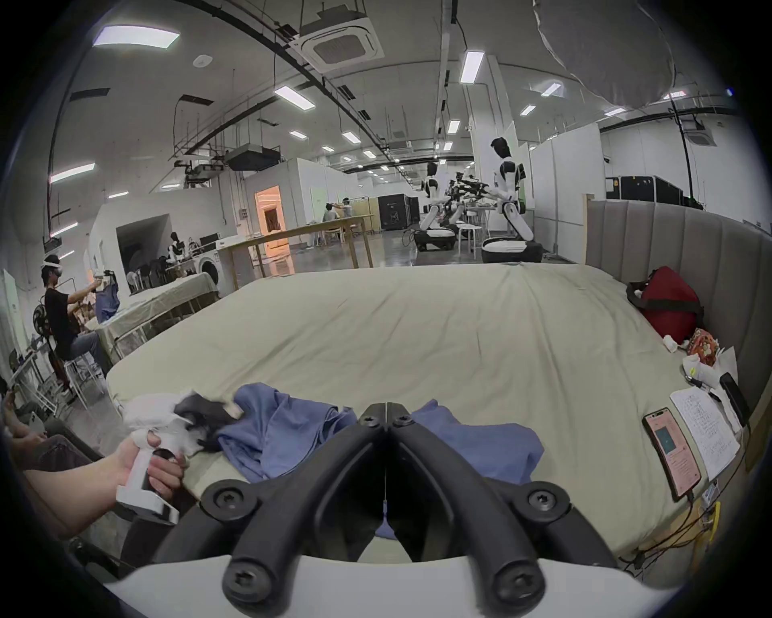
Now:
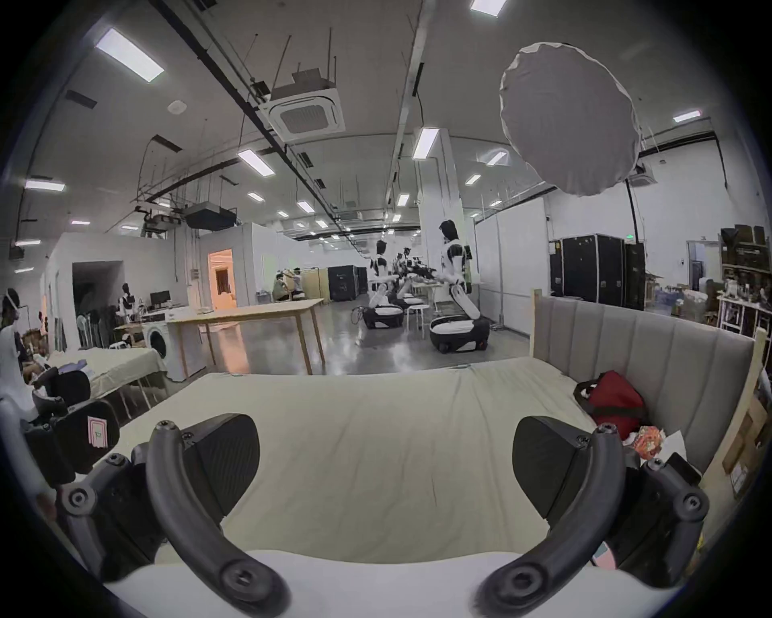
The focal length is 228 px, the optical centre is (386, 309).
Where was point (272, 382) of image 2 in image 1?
[319, 275]
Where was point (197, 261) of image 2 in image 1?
[244, 201]
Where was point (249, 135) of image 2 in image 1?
[284, 73]
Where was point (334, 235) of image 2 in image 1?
[383, 166]
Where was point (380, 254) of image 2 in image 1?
[431, 175]
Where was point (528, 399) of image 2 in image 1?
[580, 290]
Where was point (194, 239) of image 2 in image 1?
[238, 181]
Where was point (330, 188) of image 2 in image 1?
[375, 119]
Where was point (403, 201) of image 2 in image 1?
[454, 128]
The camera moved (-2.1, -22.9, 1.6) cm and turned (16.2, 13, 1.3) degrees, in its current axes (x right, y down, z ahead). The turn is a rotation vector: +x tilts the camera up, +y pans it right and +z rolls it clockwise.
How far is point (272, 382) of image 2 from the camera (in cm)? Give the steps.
Match in image 1: (319, 275)
Lens distortion: too large to triangulate
Estimated depth ≈ 105.8 cm
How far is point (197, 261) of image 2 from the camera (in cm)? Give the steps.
Match in image 1: (244, 201)
Lens distortion: too large to triangulate
Estimated depth ≈ 584.2 cm
